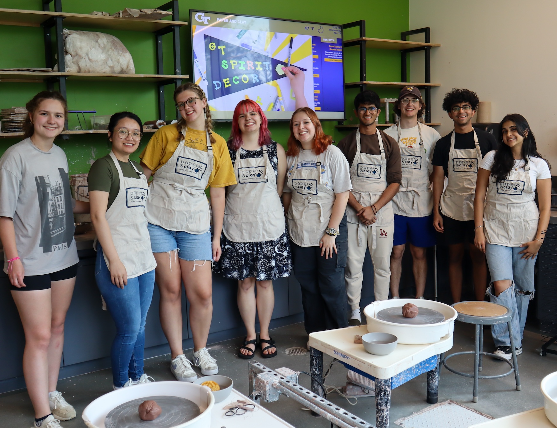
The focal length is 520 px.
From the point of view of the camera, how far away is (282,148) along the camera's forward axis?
328cm

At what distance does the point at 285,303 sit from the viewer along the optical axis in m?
3.82

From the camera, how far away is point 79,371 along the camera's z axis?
3.09 m

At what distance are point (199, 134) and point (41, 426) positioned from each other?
64.7 inches

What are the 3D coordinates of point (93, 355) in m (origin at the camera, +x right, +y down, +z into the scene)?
(-1.10, 0.84, 3.09)

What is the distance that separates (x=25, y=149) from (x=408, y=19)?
4.22 metres

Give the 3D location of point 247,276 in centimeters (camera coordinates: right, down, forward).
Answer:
(-19, 38, 320)

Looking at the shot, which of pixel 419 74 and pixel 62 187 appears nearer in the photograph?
pixel 62 187

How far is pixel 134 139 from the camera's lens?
2.53 metres

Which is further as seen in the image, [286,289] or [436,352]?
[286,289]

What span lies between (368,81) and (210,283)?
2.63 m

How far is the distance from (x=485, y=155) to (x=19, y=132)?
2.83 meters

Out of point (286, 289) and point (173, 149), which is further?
point (286, 289)

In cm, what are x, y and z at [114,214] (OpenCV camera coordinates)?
(-78, 0, 247)

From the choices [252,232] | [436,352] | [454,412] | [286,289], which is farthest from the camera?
[286,289]

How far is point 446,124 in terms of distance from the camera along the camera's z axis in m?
5.07

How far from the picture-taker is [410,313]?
2228 millimetres

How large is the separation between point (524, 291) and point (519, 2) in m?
2.53

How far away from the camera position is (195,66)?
3892 millimetres

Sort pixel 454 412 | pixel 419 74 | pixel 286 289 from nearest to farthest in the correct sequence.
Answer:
1. pixel 454 412
2. pixel 286 289
3. pixel 419 74

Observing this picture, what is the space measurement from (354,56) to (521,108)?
1.53 metres

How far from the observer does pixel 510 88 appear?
4.50m

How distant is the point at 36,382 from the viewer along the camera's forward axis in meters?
2.33
